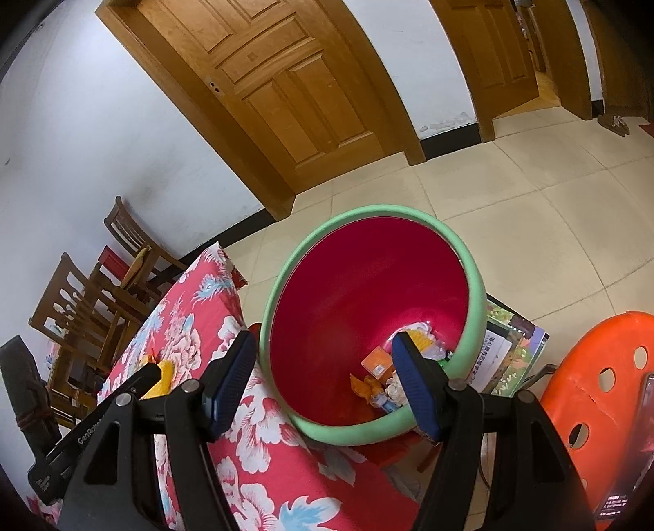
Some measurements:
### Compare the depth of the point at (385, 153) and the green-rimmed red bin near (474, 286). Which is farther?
the point at (385, 153)

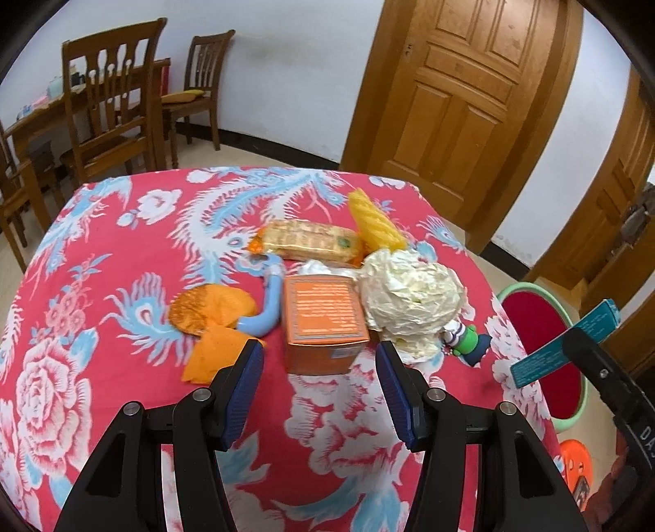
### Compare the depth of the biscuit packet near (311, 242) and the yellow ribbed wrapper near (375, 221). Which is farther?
the biscuit packet

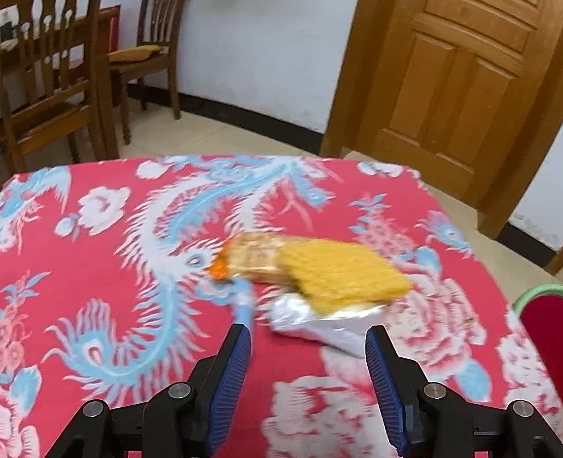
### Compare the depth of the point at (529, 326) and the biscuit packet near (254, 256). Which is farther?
the point at (529, 326)

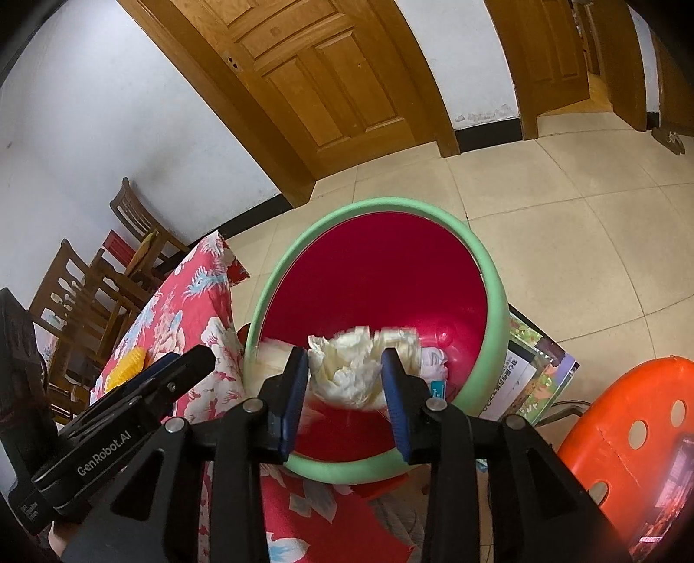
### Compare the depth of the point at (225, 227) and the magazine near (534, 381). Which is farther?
the point at (225, 227)

